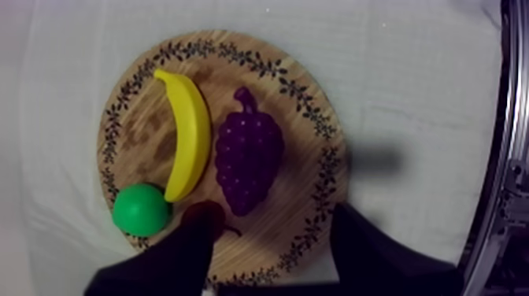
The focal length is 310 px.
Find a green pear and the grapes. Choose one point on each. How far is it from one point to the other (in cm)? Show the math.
Green pear: pixel (142, 209), depth ≈ 32.5 cm
Grapes: pixel (247, 161), depth ≈ 29.2 cm
Difference in the image plane ≈ 13.6 cm
Depth difference = 32.5 − 29.2 = 3.3 cm
Distance = √(difference in the image plane² + depth difference²) = √(13.6² + 3.3²) = 14.0 cm
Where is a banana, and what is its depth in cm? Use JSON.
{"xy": [189, 134], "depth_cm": 31.8}
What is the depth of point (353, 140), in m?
0.317
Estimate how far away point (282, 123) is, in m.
0.325
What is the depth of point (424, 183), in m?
0.306
